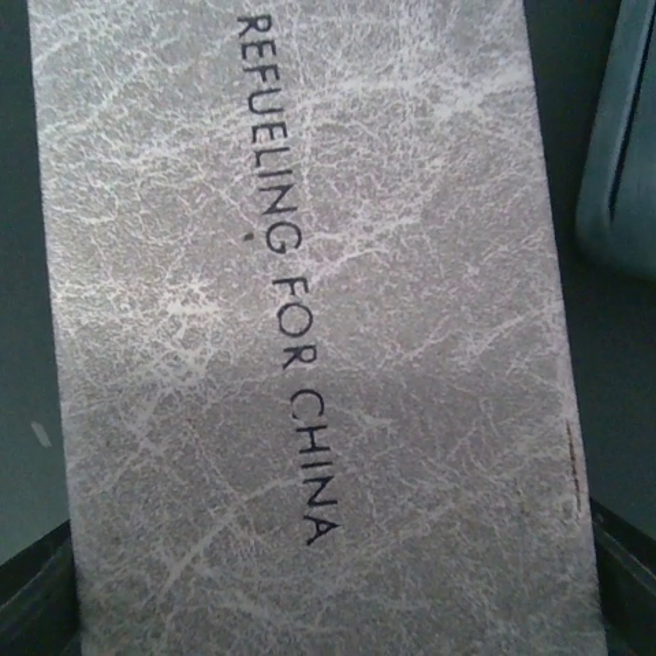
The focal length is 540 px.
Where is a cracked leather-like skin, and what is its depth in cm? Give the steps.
Position in the image: (450, 547)
Edges: (58, 350), (561, 305)
Apparent size = sqrt((561 - 58)**2 + (350 - 305)**2) = 505 px
Real size ~ 6.8 cm
Distance from the camera = focal length * real size / apparent size = 540 * 6.8 / 505 = 7.3 cm
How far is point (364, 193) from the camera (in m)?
0.073
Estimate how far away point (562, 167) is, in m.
0.124
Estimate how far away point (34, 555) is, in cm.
6.8
